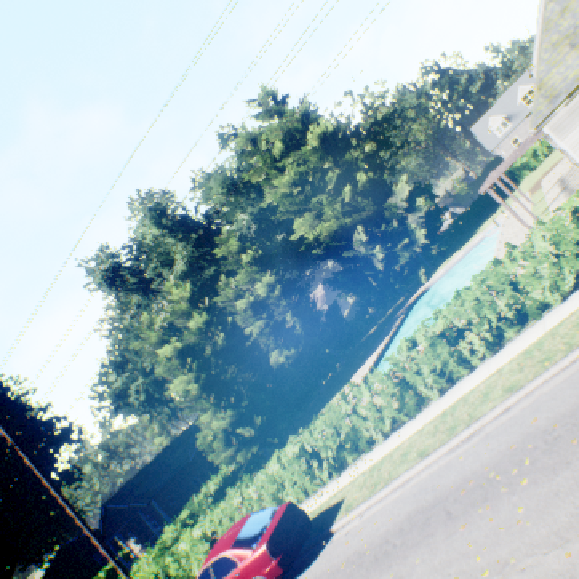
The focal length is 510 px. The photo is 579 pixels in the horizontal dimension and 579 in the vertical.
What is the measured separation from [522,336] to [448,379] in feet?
10.8

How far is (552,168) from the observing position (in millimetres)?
37086

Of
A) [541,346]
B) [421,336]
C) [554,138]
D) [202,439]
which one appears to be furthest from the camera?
[202,439]

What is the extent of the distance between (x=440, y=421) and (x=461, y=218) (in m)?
43.7

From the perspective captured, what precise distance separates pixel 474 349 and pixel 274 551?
7.53 metres

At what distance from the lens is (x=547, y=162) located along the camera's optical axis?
43.8m

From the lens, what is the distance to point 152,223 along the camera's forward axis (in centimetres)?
5132

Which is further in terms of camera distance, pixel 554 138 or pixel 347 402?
pixel 554 138

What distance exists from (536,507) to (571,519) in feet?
2.58

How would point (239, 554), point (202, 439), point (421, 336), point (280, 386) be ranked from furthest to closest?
point (280, 386) → point (202, 439) → point (421, 336) → point (239, 554)

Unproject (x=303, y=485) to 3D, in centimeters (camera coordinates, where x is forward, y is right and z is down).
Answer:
(1833, 52, 668)

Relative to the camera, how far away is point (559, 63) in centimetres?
1938

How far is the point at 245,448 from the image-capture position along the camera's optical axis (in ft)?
107

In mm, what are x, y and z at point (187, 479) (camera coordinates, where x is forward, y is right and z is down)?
(44432, -8310, 15493)

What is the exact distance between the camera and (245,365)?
122 ft

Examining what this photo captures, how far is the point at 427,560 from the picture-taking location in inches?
334

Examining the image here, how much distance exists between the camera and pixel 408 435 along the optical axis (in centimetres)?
1406

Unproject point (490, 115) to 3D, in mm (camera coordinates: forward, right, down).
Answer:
(65404, 26867, -23320)

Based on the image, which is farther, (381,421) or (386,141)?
(386,141)

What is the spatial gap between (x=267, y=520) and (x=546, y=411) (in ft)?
25.8

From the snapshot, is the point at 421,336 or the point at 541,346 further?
the point at 421,336

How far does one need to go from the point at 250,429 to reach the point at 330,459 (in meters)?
16.0

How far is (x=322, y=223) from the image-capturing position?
46666 millimetres
